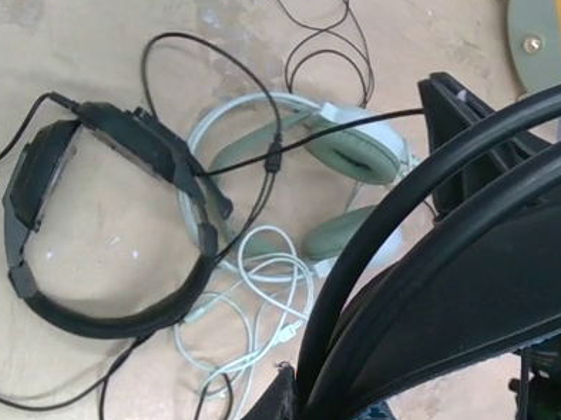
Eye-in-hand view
Estimate the distance from the camera to the black headphones near (131, 131). I need it in cm. Return JSON.
=> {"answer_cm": 48}
How much is the width of the black headphones near (131, 131) (cm)? Return JSON.
=> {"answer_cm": 17}
I'd like the distance from the camera to the teal cat-eared headset. I need it in cm. Return JSON.
=> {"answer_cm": 60}
